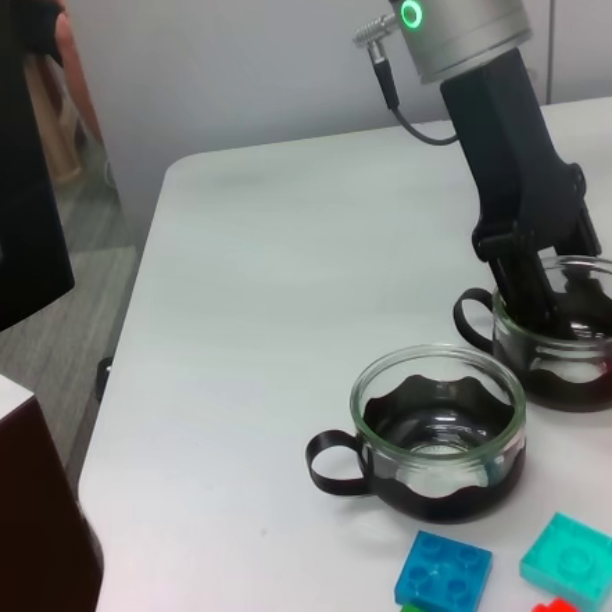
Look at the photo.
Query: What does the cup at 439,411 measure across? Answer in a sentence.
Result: The true width of the cup at 439,411 is 7.6 cm.
